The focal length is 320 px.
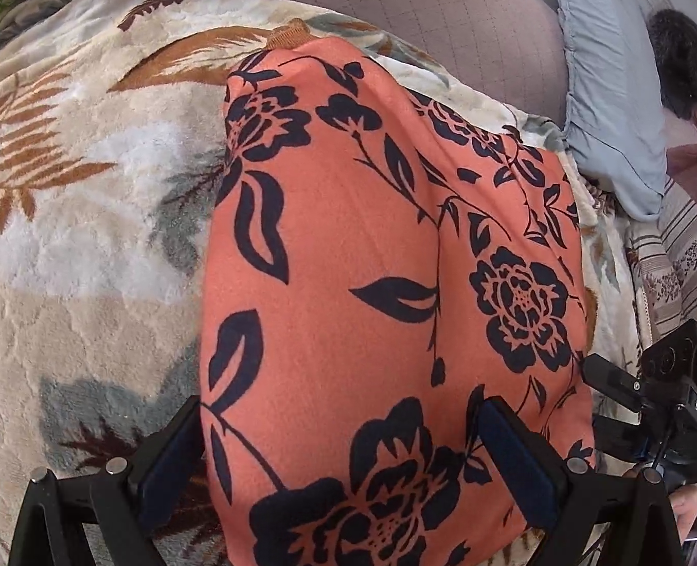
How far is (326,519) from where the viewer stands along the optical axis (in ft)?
0.21

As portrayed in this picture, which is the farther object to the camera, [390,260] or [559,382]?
[559,382]

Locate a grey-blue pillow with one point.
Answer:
(606, 99)

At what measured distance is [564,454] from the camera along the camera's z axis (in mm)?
140

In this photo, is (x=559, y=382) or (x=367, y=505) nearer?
(x=367, y=505)

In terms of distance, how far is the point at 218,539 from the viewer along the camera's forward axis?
0.295 ft

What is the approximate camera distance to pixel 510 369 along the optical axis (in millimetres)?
125

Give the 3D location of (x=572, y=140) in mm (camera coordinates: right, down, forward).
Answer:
(320, -212, 335)

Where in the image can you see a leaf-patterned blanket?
(61,263)

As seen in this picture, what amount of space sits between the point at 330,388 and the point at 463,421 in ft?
0.20

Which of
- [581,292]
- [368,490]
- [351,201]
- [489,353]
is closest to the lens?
[368,490]

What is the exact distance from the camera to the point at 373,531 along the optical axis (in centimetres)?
7.4

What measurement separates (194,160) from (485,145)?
0.17 m

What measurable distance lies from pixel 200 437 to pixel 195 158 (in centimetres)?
13.8

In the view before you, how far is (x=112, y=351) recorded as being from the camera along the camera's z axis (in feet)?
0.34

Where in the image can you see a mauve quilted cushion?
[447, 22]

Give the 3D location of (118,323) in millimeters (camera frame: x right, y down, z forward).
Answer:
(-98, 15, 108)

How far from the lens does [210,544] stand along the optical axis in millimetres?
87

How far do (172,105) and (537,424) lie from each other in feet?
0.92

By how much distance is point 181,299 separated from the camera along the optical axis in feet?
0.41
